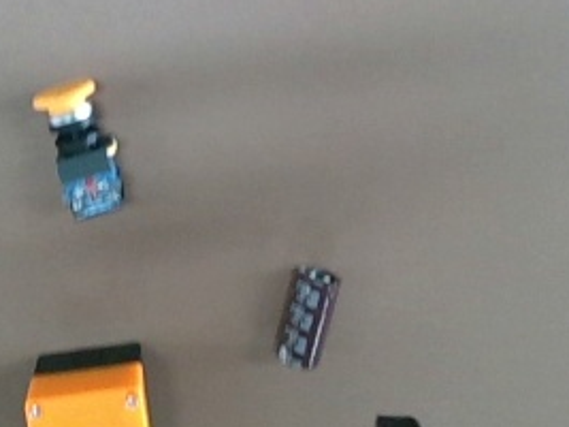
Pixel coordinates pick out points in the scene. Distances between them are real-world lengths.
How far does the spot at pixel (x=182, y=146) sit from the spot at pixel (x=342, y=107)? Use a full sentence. The Euclidean distance from the spot at pixel (x=342, y=107) to the spot at pixel (x=182, y=146) measures 10.6 centimetres.
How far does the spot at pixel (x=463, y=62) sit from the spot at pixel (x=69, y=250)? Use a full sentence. The Euclidean distance from the spot at pixel (x=69, y=250) to the spot at pixel (x=463, y=62) measures 28.3 centimetres.
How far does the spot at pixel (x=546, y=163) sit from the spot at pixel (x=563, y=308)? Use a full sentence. The Euclidean distance from the spot at pixel (x=563, y=308) to the spot at pixel (x=546, y=163) measures 10.8 centimetres.
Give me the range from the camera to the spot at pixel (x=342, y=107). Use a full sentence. As far as I can tell, the spot at pixel (x=342, y=107) is 53.4 centimetres from the camera.
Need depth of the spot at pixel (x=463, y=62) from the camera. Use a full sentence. Measured from the camera, the spot at pixel (x=463, y=62) is 53.8 centimetres away.
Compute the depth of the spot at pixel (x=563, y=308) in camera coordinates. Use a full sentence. The spot at pixel (x=563, y=308) is at a depth of 60.7 centimetres.
